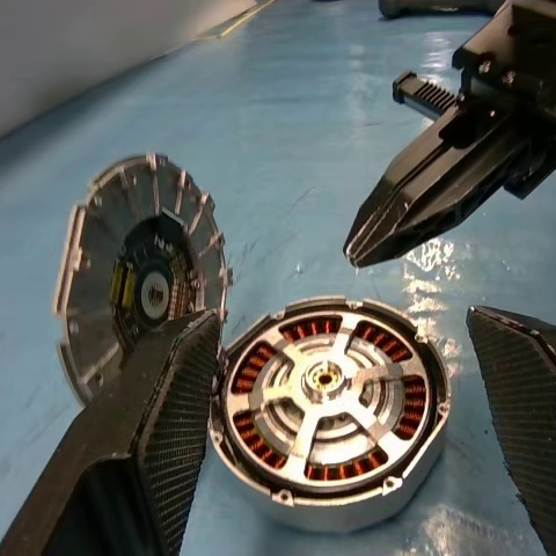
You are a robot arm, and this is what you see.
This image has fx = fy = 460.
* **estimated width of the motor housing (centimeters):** 8.6
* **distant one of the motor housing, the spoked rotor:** spoked rotor
